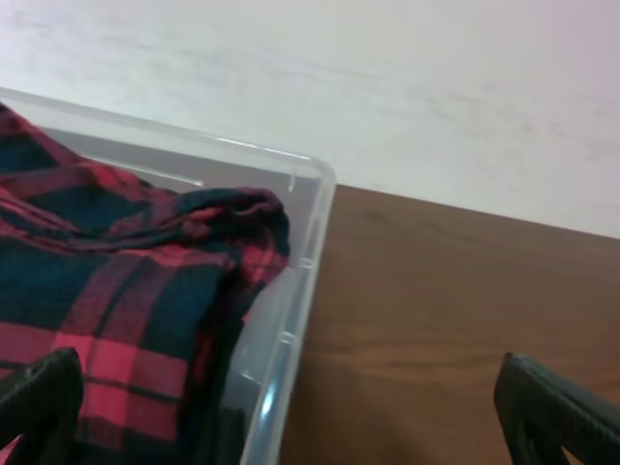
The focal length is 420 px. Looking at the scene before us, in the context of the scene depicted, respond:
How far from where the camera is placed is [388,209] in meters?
0.58

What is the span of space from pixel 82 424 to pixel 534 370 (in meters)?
0.13

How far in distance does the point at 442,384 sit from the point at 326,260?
0.563 feet

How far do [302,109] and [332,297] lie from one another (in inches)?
11.50

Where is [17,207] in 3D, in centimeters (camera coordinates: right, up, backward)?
(-13.7, 1.2, -18.8)

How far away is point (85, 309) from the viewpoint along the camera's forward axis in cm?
14.4

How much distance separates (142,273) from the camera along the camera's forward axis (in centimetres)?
16.6

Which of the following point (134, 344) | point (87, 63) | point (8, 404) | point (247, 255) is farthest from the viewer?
point (87, 63)

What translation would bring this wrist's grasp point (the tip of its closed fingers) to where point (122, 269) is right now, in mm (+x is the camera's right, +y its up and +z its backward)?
(-70, 20, -70)

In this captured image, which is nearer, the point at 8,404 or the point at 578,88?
the point at 8,404

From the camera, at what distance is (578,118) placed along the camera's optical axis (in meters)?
0.57

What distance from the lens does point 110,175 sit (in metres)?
0.26

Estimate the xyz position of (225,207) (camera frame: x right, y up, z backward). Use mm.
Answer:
(-44, 13, -214)

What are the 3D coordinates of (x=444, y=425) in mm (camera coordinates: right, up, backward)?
(95, -136, -300)

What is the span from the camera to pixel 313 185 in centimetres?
31.3

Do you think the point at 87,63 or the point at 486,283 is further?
the point at 87,63

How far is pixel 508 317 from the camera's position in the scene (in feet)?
1.40

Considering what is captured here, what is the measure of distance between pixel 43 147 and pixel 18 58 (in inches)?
16.28

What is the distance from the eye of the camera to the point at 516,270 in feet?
1.67

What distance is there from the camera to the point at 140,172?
33.2cm

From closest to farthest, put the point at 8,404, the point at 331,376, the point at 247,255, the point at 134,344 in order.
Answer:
the point at 8,404, the point at 134,344, the point at 247,255, the point at 331,376

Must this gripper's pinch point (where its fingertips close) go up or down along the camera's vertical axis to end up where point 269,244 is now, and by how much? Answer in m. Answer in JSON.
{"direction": "up", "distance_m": 0.028}

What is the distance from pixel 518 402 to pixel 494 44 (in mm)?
549

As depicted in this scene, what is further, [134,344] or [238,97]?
[238,97]

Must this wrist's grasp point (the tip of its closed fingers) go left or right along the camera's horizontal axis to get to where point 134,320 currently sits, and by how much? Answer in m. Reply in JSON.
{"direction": "left", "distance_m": 0.057}

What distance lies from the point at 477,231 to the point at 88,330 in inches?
21.12

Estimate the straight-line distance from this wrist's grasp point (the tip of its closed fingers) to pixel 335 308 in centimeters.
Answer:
29.5
